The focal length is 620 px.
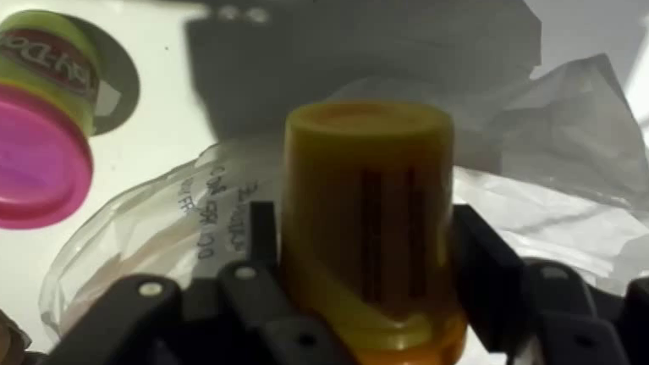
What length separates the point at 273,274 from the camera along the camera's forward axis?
13.2 cm

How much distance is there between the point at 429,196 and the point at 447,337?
3.2 centimetres

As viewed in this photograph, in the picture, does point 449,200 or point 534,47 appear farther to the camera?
point 534,47

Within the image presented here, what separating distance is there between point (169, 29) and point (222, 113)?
4.0 centimetres

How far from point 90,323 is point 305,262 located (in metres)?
0.05

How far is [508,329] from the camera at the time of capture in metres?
0.14

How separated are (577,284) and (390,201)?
39 millimetres

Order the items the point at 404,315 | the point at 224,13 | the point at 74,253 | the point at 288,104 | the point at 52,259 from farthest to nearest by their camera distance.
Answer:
1. the point at 52,259
2. the point at 74,253
3. the point at 288,104
4. the point at 224,13
5. the point at 404,315

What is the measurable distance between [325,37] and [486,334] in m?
0.11

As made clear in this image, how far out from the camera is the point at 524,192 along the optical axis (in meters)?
0.18

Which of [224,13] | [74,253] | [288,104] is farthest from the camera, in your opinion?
[74,253]

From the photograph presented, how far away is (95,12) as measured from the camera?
194 millimetres

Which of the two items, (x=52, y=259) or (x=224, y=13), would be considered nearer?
(x=224, y=13)

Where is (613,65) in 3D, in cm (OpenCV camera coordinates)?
(9.8, -4.1, 22.6)

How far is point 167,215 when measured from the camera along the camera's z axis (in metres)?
0.21

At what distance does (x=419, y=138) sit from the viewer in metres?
0.13

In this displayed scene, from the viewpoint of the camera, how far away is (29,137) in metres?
0.16

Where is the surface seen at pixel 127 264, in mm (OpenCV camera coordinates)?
(-70, 29, 216)

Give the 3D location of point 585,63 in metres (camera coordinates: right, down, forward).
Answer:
(0.089, -0.041, 0.225)

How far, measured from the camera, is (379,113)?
5.77 inches

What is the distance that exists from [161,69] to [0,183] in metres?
0.07

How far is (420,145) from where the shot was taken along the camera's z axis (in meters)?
0.13

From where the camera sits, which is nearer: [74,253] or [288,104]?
[288,104]
